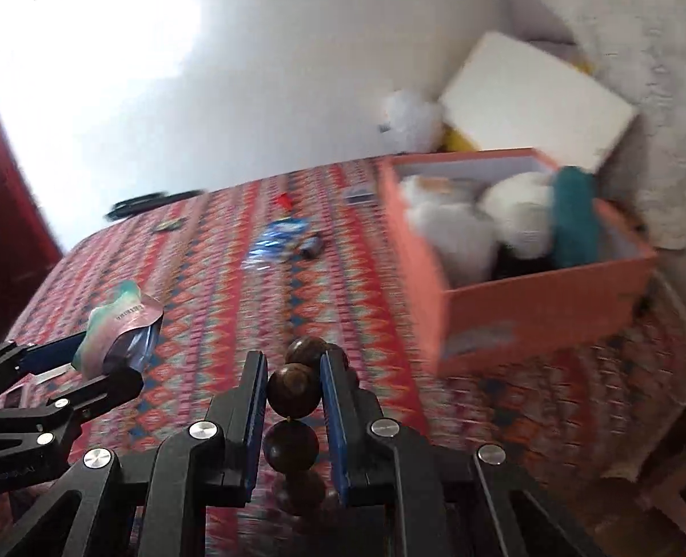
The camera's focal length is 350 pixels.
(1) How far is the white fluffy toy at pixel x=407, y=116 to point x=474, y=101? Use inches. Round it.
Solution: ~7 in
